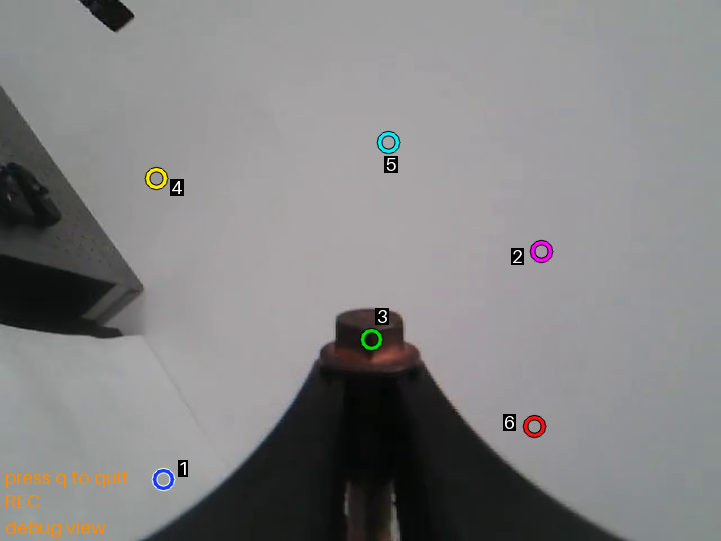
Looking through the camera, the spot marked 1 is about 64.7 centimeters away.
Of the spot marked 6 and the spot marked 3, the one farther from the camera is the spot marked 6.
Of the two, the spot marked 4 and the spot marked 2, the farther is the spot marked 4.
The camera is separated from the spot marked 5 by 83.1 centimeters.
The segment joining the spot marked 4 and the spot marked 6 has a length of 68.5 centimeters.
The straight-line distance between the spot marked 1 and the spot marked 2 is 54.8 centimeters.
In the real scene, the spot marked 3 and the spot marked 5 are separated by 75.0 centimeters, point to point.
